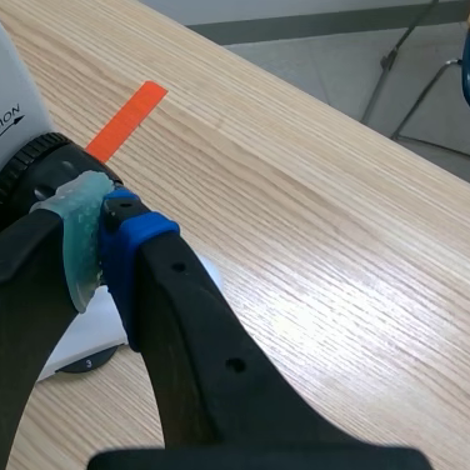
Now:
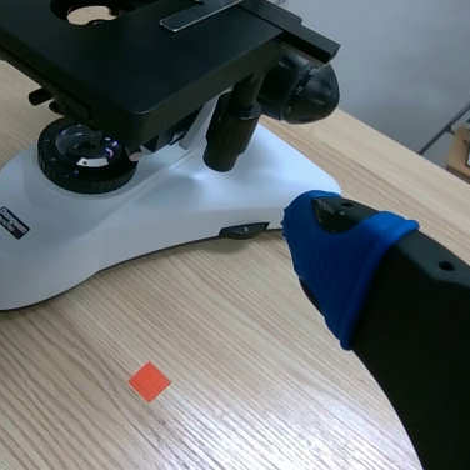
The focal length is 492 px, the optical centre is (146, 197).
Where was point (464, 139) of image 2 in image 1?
out of view
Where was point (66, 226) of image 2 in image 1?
out of view
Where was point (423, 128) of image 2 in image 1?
out of view
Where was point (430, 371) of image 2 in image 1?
on the gripper
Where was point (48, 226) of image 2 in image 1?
out of view
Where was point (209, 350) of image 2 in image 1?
out of view
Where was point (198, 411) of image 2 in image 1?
out of view
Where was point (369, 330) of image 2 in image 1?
on the gripper
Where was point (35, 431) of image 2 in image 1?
out of view
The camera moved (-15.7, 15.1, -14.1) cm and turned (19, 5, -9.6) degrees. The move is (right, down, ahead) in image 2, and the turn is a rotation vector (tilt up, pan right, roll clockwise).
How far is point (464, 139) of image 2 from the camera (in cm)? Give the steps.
Match in image 1: out of view, so can't triangulate
Estimated depth ≈ 110.7 cm
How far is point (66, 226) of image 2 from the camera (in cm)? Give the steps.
Match in image 1: out of view, so can't triangulate
Estimated depth ≈ 29.0 cm
